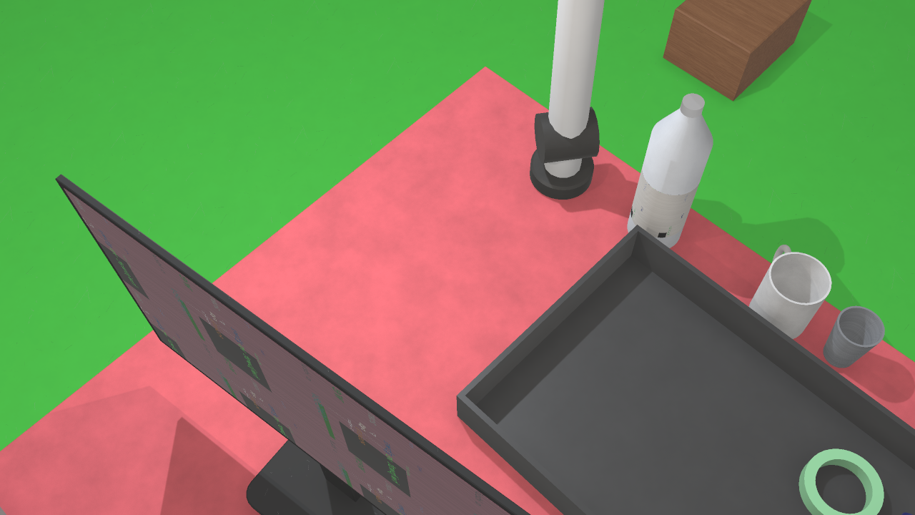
Q: Estimate how far from the lens the cup at (857, 331) is. Use feet. Leave out the unit.
A: 4.4
Q: How far does the monitor at (288, 395) lie from the point of view of this shot? Use feet. Leave out the unit.
A: 3.2
Q: Estimate the distance from the camera to the bottle at (672, 172). Use feet. Leave out the unit.
A: 4.2
Q: what's the real distance pixel (416, 480) to pixel (700, 280)
Use feet. Leave out the unit.
A: 2.2
Q: Find the depth of pixel (501, 511). Use feet. Leave out the unit.
A: 2.5
